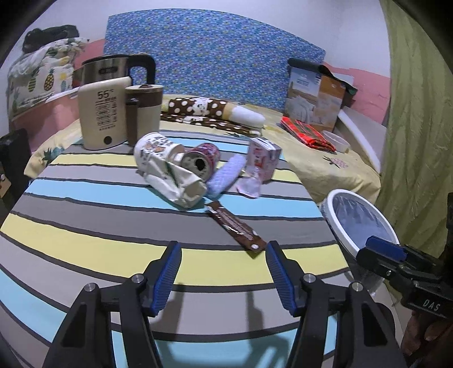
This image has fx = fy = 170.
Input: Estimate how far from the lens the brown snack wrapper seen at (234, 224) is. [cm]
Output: The camera is 21.6 cm from the brown snack wrapper seen at (234, 224).
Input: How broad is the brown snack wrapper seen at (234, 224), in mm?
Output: 22 mm
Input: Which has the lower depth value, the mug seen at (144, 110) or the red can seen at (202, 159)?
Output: The nearer one is the red can.
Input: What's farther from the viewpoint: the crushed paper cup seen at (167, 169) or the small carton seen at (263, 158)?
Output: The small carton.
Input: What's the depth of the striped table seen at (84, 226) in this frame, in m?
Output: Depth: 0.170 m.
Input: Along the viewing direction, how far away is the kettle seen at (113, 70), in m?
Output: Somewhere near 0.237 m.
